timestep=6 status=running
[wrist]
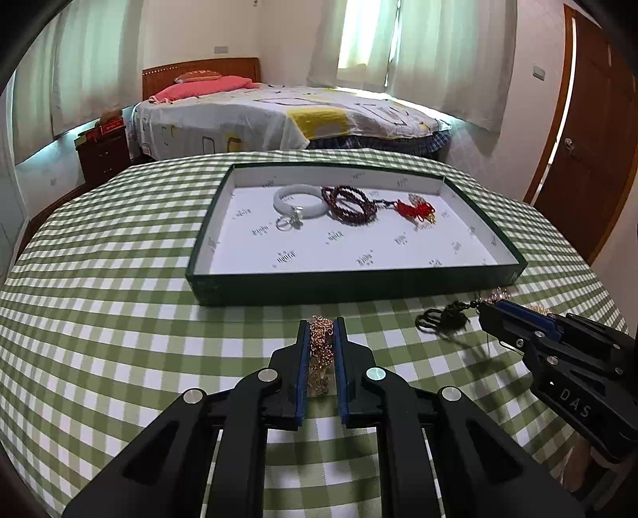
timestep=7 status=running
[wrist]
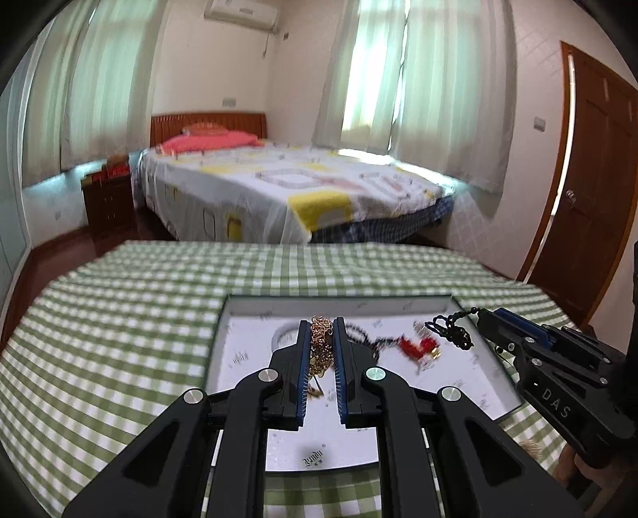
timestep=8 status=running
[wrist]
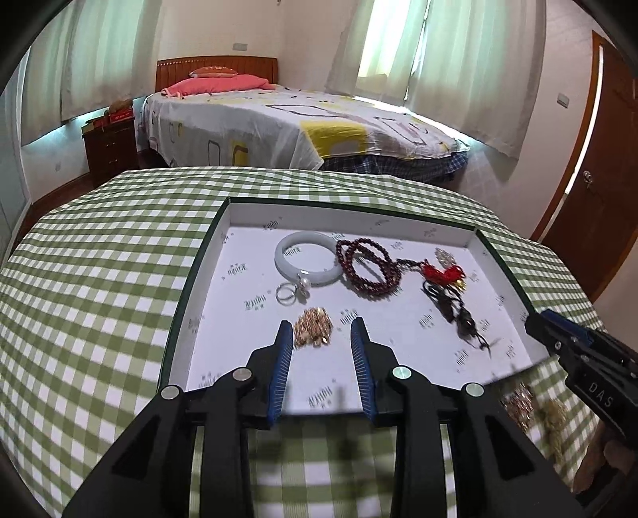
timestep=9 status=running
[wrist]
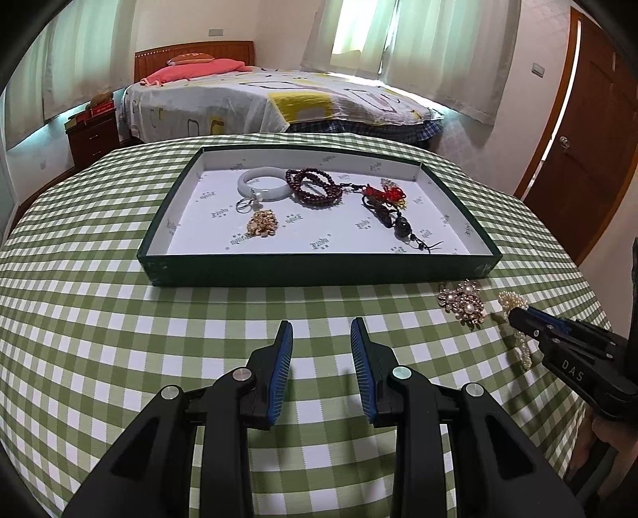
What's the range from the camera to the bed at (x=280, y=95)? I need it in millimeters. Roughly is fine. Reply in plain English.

From where the picture was taken, the bed at (x=280, y=95) is about 484 mm away.

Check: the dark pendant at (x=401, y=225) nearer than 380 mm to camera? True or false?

true

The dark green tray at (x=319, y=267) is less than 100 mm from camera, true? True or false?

false

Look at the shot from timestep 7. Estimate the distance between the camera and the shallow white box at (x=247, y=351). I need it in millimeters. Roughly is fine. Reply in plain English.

The distance between the lens and the shallow white box at (x=247, y=351) is 258 mm.

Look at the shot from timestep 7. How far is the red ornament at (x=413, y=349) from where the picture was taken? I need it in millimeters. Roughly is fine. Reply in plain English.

The z-distance from the camera to the red ornament at (x=413, y=349) is 274 mm.

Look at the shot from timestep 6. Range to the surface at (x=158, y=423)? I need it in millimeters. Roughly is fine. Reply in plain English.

Judging by eye, the surface at (x=158, y=423) is 46 mm from the camera.

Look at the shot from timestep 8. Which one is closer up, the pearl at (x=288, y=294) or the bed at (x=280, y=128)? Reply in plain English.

Looking at the pearl at (x=288, y=294) and the bed at (x=280, y=128), what sits nearer the lens is the pearl.

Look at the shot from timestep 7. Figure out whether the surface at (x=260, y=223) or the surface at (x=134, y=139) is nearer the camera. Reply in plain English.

Of the surface at (x=134, y=139) and the surface at (x=260, y=223), the one in front from the camera's view is the surface at (x=260, y=223).

